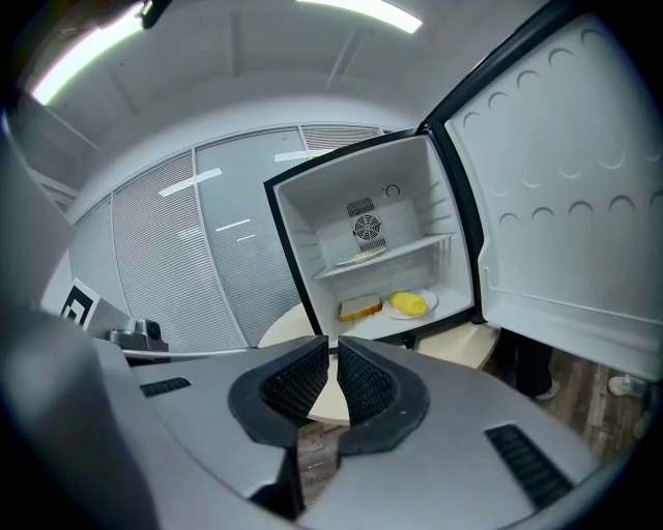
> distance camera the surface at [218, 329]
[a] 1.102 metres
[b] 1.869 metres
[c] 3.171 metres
[a] 1.102 metres
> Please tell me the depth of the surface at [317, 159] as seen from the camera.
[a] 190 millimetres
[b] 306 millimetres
[b] 306 millimetres
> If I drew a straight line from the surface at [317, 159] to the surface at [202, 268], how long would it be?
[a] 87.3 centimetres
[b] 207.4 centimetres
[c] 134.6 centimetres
[c] 134.6 centimetres
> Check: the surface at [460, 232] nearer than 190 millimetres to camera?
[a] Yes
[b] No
[b] No
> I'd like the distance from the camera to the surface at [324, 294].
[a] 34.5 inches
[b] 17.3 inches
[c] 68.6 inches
[b] 17.3 inches
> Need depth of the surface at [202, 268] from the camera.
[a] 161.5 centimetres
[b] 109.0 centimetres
[b] 109.0 centimetres
